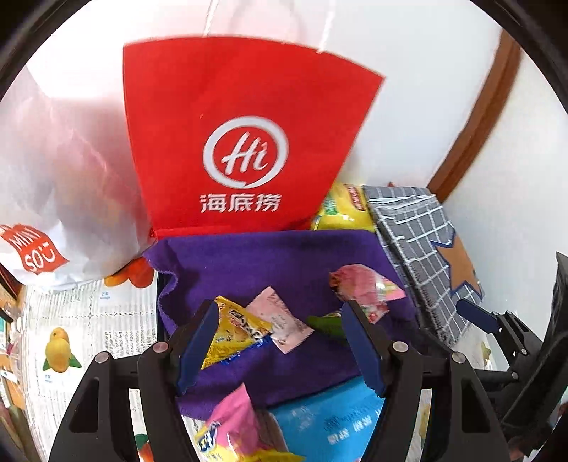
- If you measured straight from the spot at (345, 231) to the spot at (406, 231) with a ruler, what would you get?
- 15.4 centimeters.
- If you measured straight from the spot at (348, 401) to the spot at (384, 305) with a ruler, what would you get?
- 17.0 centimeters.
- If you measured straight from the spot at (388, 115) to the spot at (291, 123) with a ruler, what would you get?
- 26.2 centimeters.
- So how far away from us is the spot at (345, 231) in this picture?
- 34.0 centimeters.
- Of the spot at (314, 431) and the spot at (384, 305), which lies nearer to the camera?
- The spot at (314, 431).
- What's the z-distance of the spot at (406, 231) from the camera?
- 38.4 centimeters.
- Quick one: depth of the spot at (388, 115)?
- 31.2 centimeters.
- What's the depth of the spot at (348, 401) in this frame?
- 16.2 centimeters.
